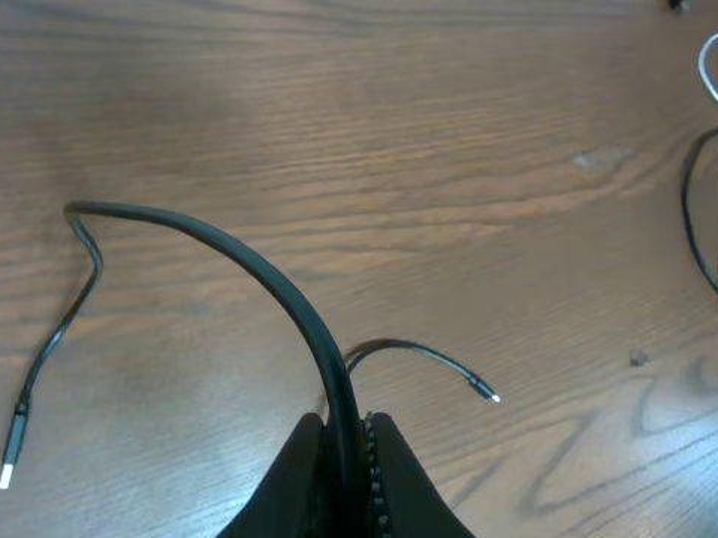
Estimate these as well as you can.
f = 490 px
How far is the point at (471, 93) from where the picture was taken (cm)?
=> 44.7 cm
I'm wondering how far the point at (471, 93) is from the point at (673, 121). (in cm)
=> 27.1 cm
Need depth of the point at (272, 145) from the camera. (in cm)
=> 36.5 cm
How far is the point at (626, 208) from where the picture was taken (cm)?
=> 49.9 cm
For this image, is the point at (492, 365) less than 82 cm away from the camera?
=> Yep
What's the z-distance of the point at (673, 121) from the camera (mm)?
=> 551 mm
